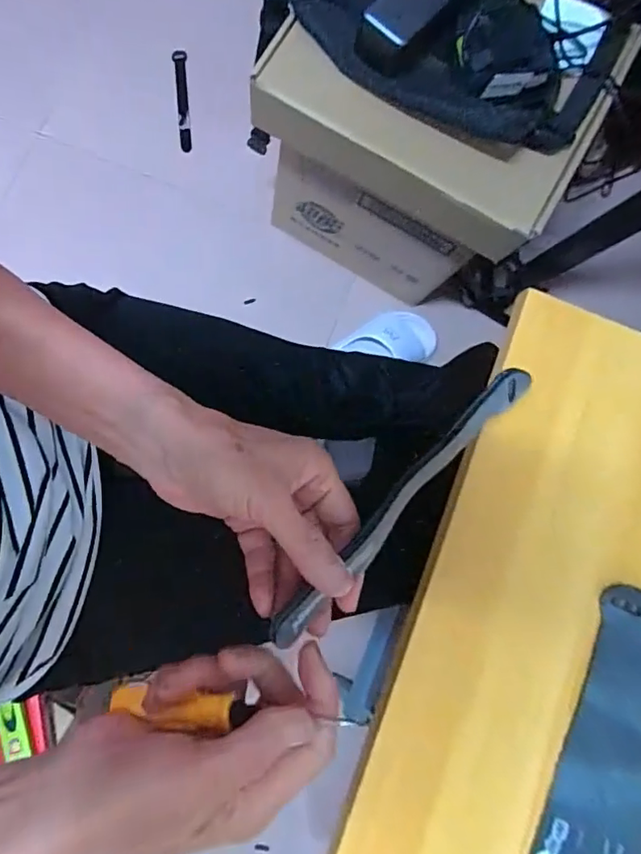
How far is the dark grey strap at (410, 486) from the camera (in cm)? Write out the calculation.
Endpoints: (520, 371), (273, 646)
True size ≈ 19.4 cm
Size in the image = √((520 − 273)² + (646 − 371)²) = 370 px
Focal length ≈ 530 px
Depth = focal length × true size / size in the image = 530 × 19.4 / 370 = 27.8 cm
